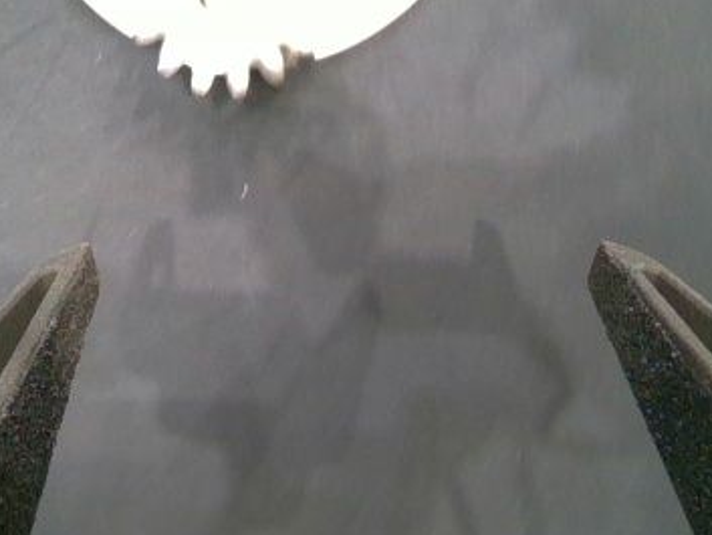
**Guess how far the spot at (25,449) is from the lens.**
86 millimeters

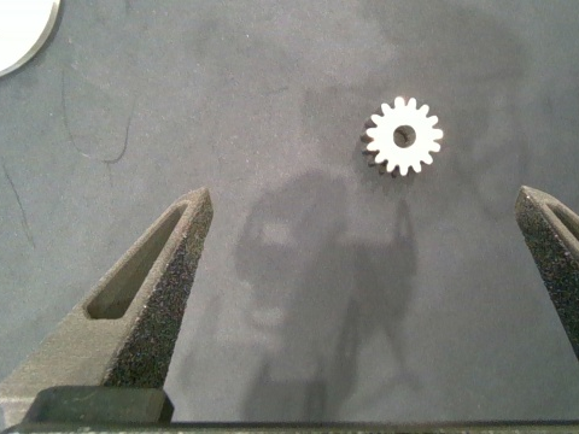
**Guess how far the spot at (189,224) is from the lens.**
109 millimeters

